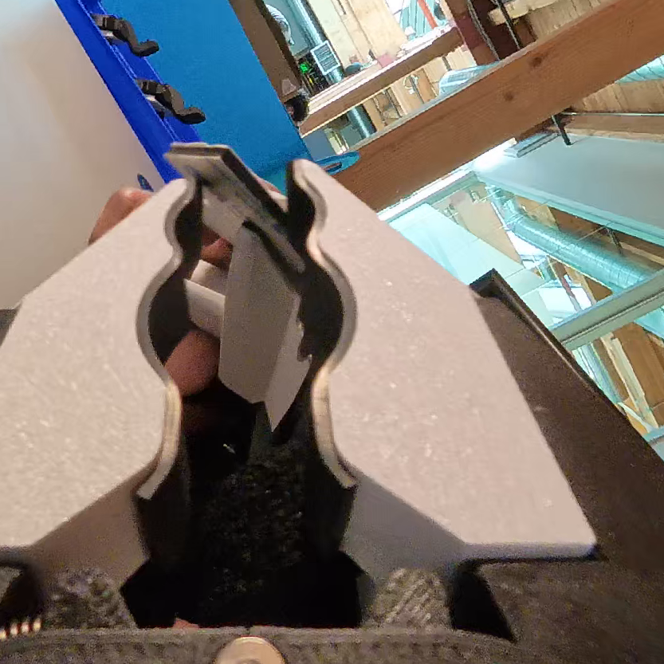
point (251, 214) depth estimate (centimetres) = 15.2
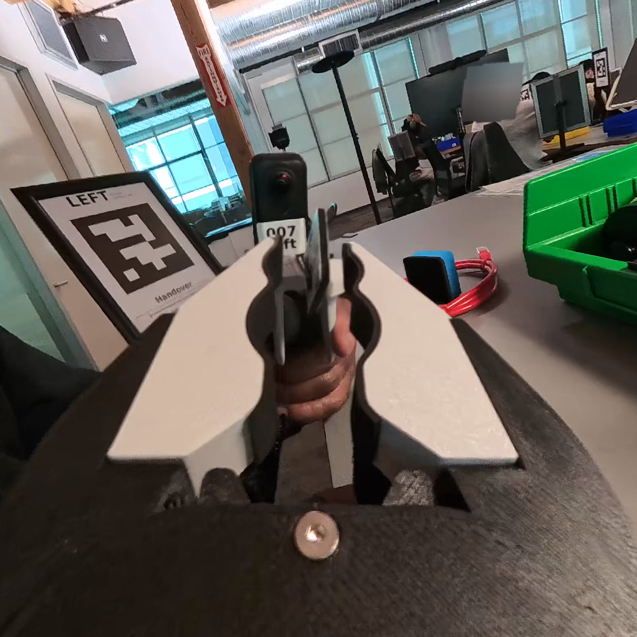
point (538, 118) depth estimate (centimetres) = 195.6
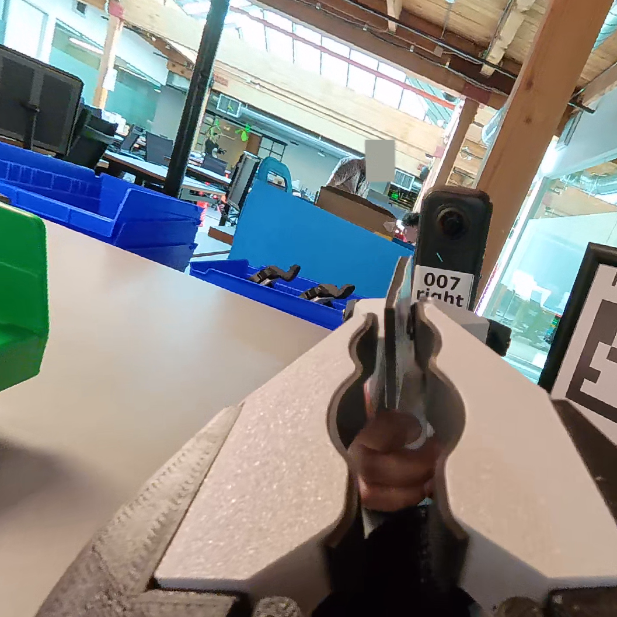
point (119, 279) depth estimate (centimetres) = 56.7
